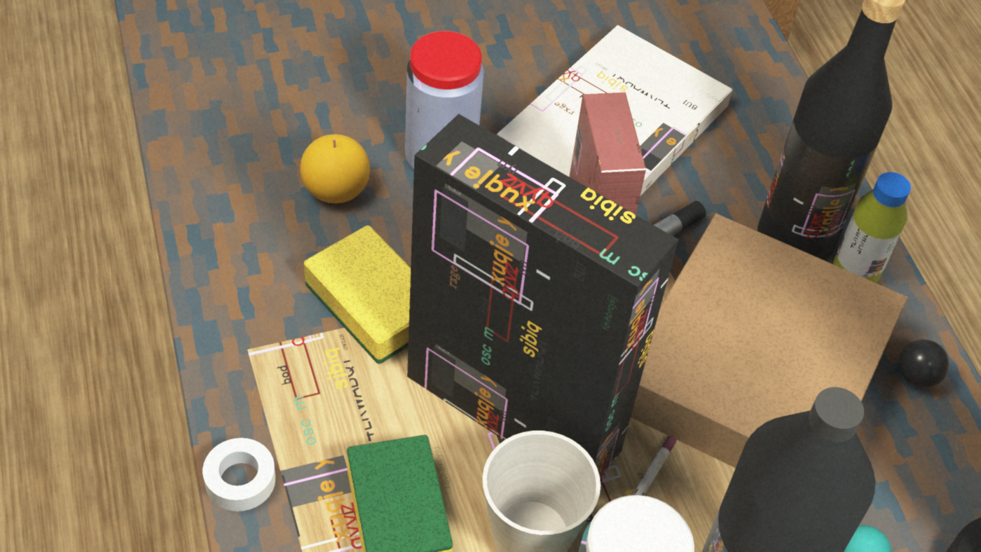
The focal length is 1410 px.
From the sponge near (364, 291) to the battery near (682, 218) it is 1.0 feet.
Taking depth into account, the point at (914, 247) and the box near (757, 339) are 3.6 feet apart.
From where the picture was taken, the battery near (682, 218) is about 4.4 feet away.
The photo places the box near (757, 339) at a depth of 4.0 feet.
The distance from the camera to the bottle near (799, 483) is 2.9 feet.
The straight-line distance between the point at (284, 182) and the bottle near (799, 483) is 2.1 feet.
Of the point at (914, 247) and the sponge near (364, 291), the more remote from the camera is the point at (914, 247).
